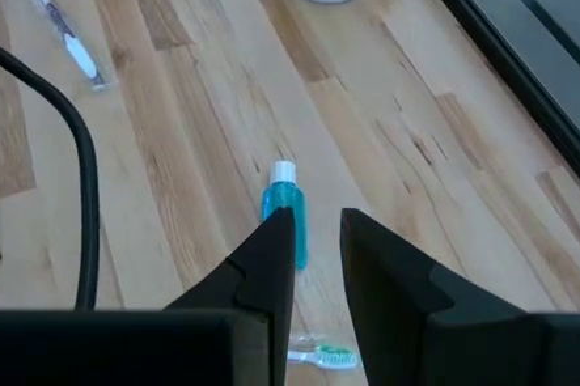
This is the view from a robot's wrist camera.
> Should an alarm that triggers when the toothbrush at <77, 51> is right of the gripper in the camera view stay silent?
yes
> Would a gripper moving from the white cap at <284, 168> to the toothbrush at <77, 51> need to go leftward in the frame?
yes
> Rotate this image 180 degrees: would the white cap at <284, 168> then appear lower than the toothbrush at <77, 51>?
no
